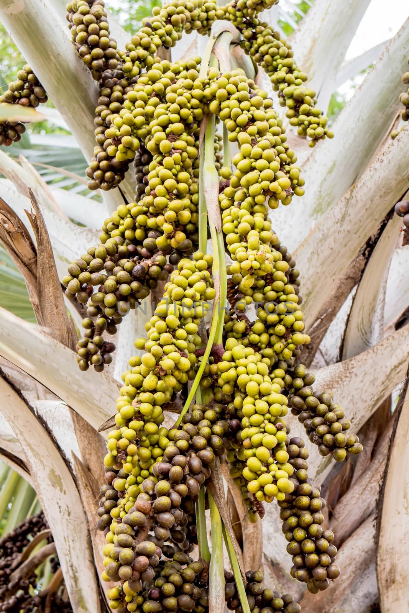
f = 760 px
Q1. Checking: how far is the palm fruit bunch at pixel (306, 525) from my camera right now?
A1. 122cm

